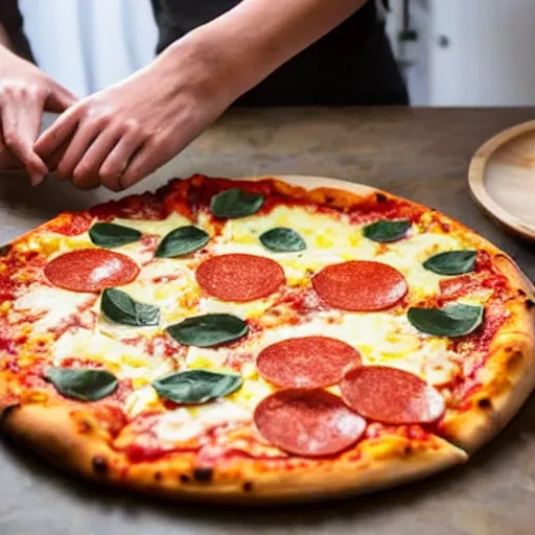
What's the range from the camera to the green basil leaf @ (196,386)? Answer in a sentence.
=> The camera is 92.7 cm from the green basil leaf @ (196,386).
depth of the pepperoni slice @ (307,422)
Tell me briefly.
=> About 90.1 cm.
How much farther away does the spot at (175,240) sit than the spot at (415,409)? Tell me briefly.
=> Looks like 18.0 cm.
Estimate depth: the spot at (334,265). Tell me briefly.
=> Close to 105.7 cm.
